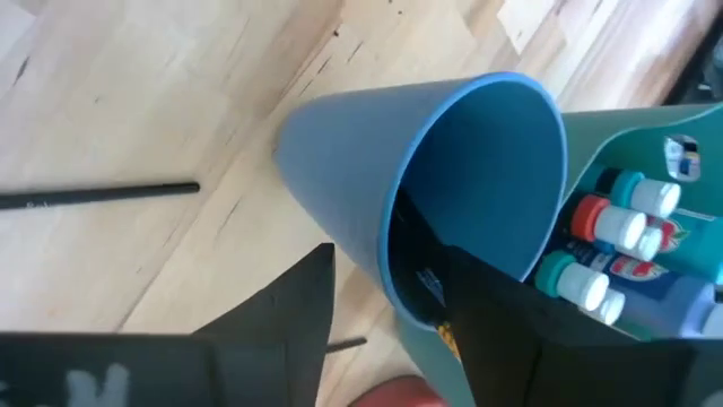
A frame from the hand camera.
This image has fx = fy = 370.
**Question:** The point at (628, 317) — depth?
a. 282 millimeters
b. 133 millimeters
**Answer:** a

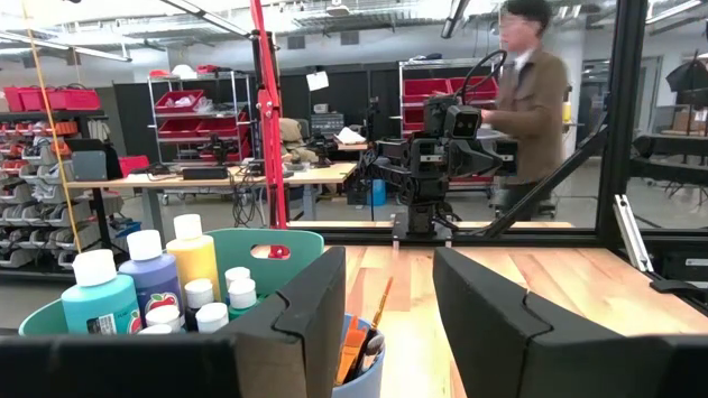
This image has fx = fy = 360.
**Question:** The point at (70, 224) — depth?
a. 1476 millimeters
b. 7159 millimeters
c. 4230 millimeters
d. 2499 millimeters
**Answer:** d

